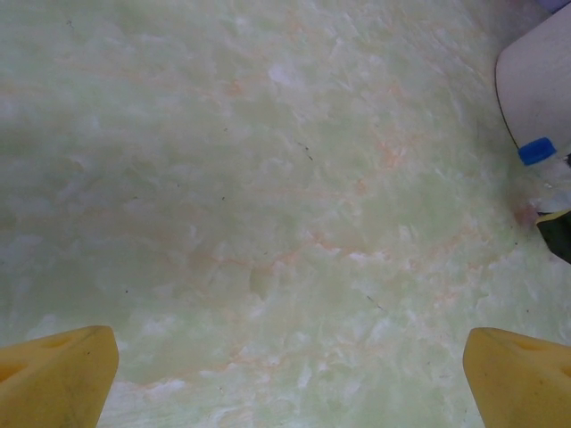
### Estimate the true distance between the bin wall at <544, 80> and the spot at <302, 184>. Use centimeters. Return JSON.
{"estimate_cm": 35.5}

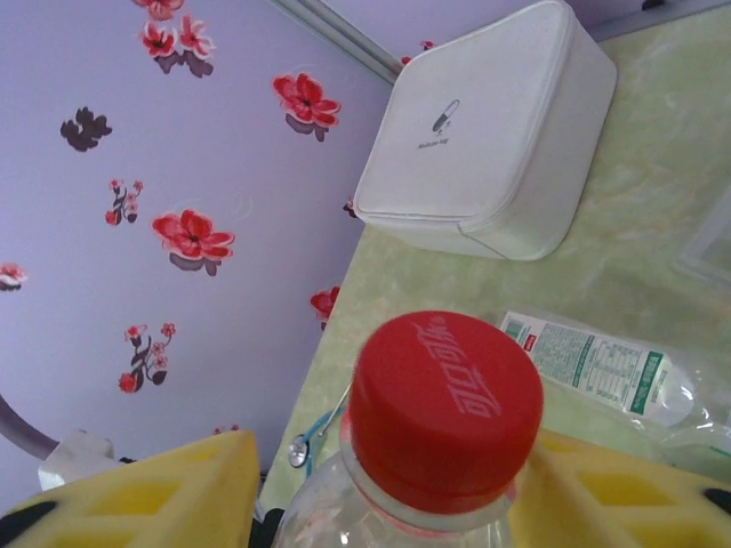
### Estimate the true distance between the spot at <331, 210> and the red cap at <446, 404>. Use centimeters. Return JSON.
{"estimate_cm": 70.2}

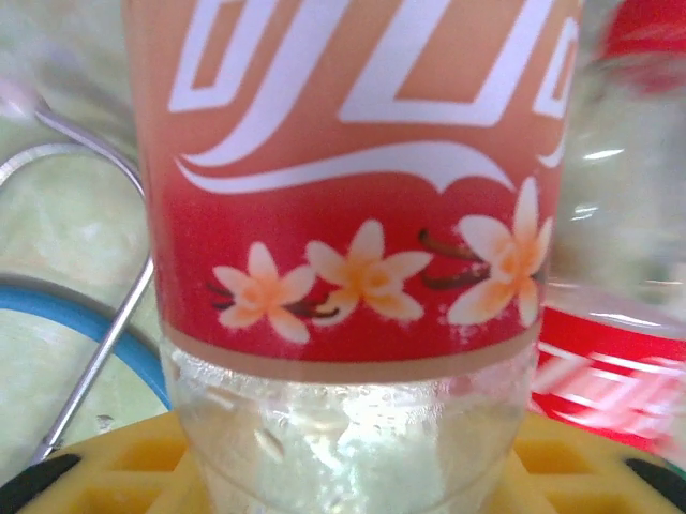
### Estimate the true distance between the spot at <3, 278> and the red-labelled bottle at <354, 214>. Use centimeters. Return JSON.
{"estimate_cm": 14.7}

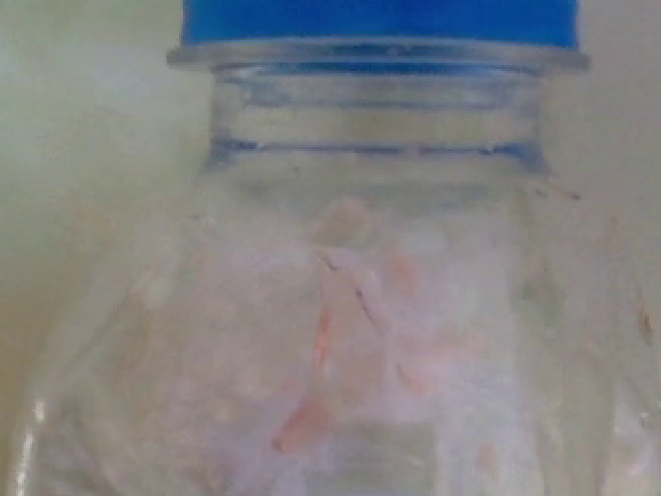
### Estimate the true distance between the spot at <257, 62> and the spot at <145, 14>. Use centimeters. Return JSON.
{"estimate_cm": 2.3}

